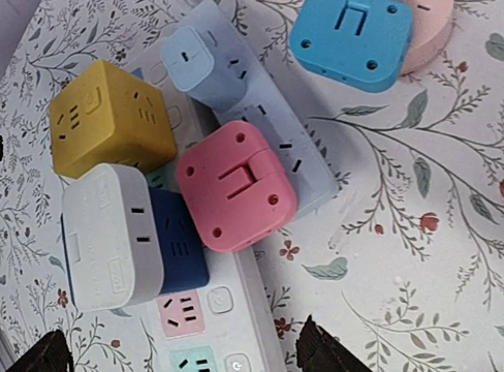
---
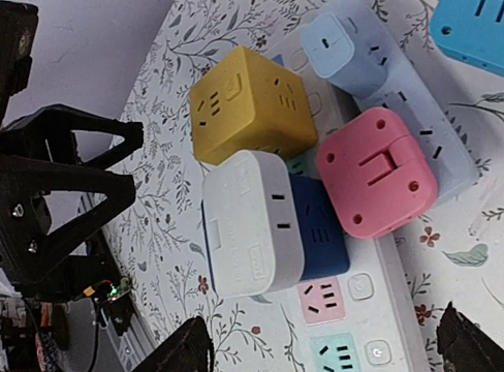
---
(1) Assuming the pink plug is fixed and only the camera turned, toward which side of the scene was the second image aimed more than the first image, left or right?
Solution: left
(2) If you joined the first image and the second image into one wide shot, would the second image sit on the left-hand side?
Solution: yes
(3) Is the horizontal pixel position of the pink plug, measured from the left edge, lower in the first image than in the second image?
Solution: yes
